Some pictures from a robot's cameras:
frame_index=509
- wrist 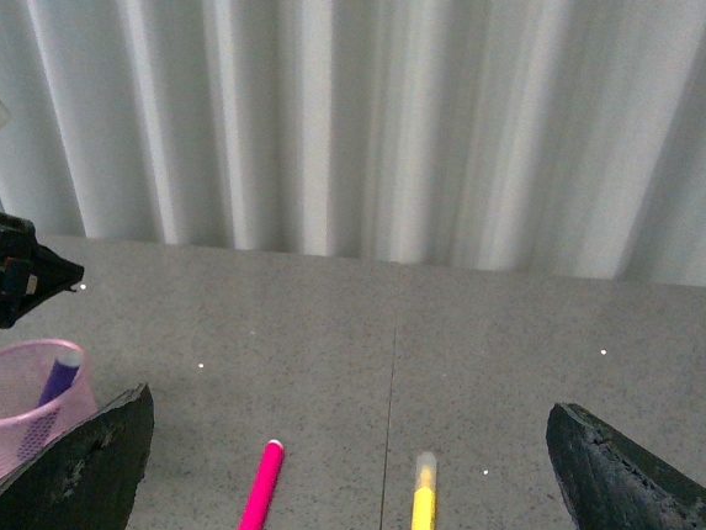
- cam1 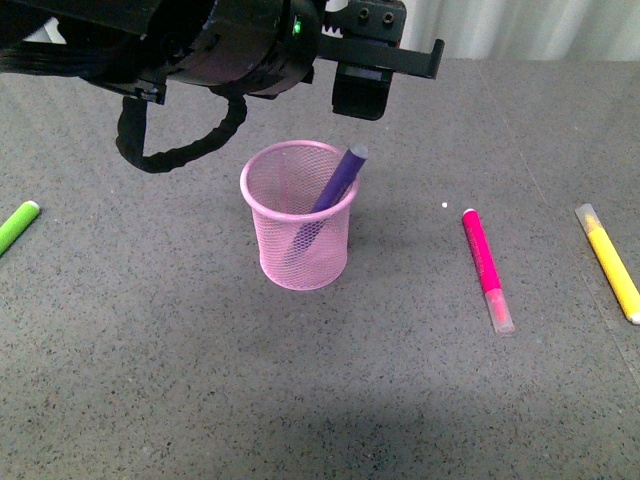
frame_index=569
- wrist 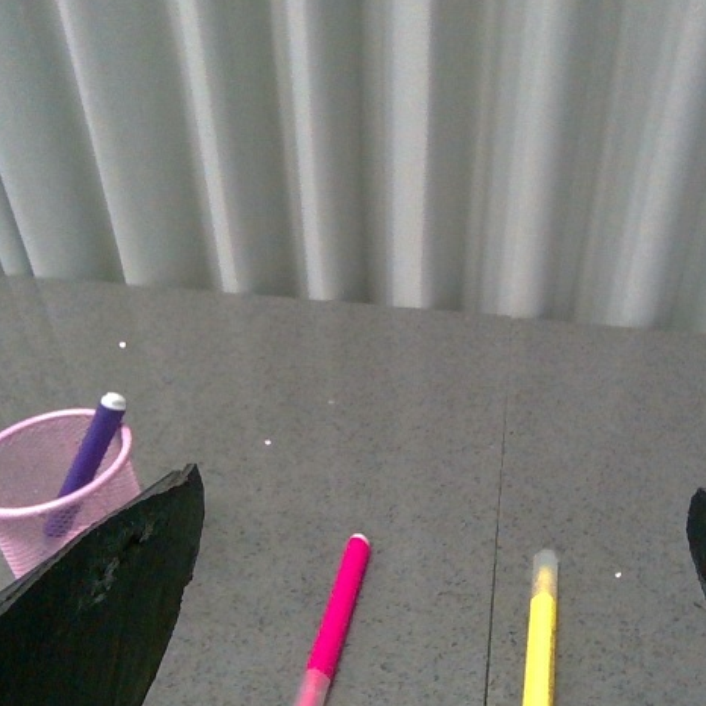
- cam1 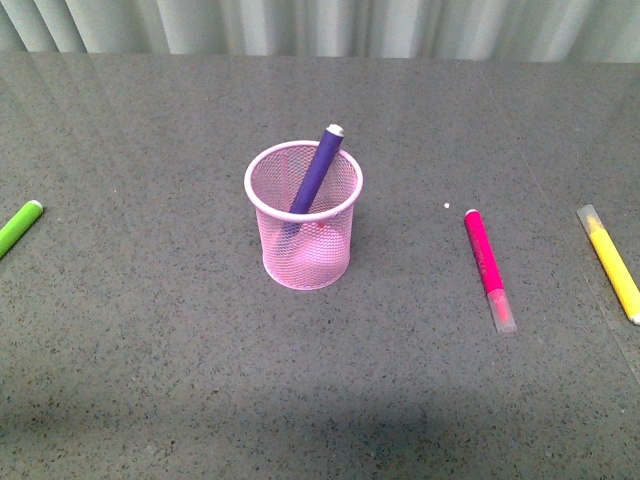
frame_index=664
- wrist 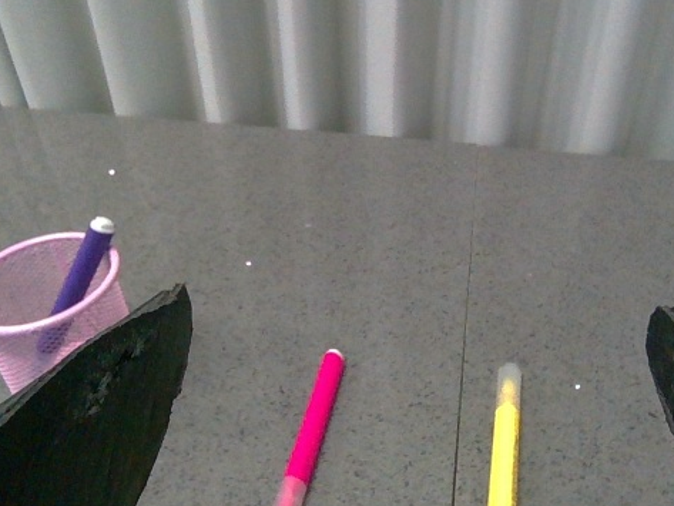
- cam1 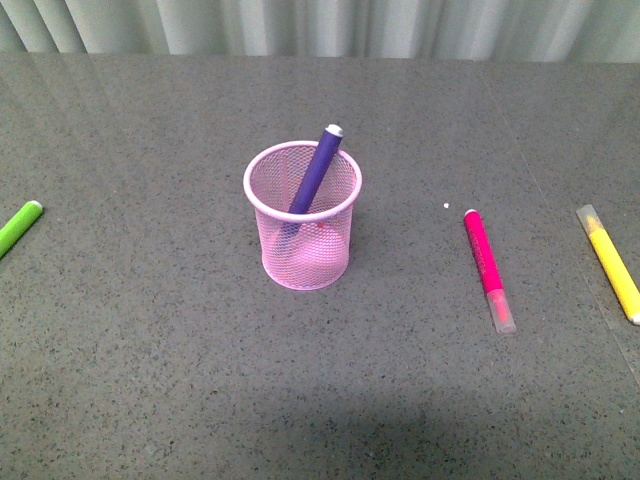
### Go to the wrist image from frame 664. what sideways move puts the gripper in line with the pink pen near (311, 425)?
1.9 in left

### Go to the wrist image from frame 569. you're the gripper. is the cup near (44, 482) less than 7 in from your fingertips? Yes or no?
no

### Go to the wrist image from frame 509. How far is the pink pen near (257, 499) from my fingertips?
11.0 in

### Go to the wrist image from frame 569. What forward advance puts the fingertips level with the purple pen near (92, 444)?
7.8 in

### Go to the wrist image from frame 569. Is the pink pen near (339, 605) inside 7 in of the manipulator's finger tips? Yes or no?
no

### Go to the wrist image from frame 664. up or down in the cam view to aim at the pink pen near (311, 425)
down

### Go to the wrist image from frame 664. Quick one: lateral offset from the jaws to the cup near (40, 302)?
9.2 in left

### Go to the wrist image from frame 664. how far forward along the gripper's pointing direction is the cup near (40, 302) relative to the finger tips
8.4 in

